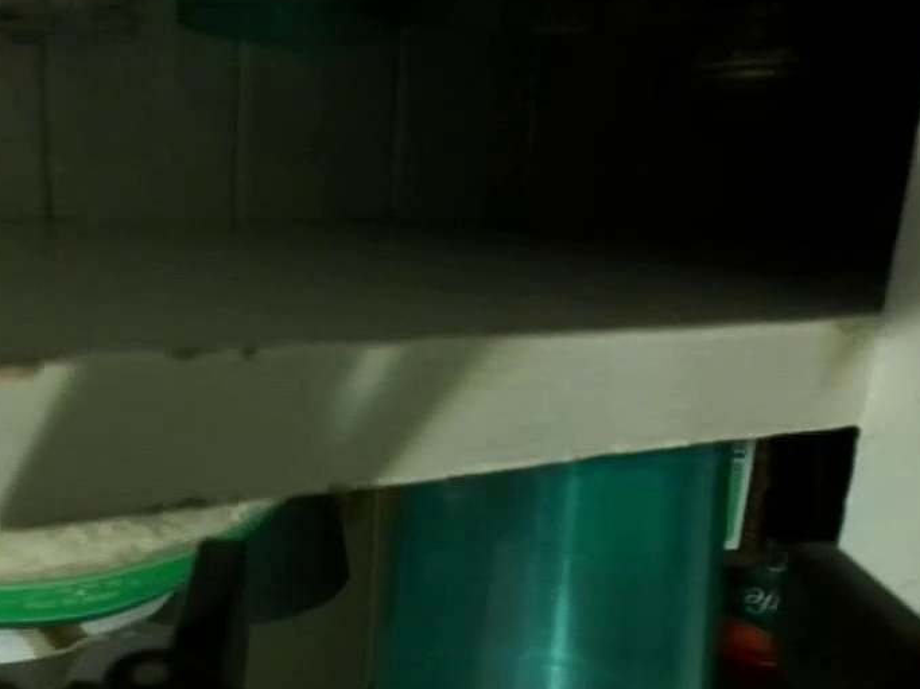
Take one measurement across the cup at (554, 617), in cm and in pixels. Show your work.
True size ≈ 7.1 cm
Edges: (377, 604), (714, 630)
Size in the image = √((714 - 377)² + (630 - 604)²) = 338 px
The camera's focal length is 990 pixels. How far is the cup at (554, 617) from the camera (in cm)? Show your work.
Depth = focal length × true size / size in the image = 990 × 7.1 / 338 = 20.8 cm
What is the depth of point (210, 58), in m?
0.40
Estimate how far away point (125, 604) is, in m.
0.20
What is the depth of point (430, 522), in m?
0.21
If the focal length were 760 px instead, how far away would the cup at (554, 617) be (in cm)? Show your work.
Depth = focal length × true size / size in the image = 760 × 7.1 / 338 = 16.0 cm
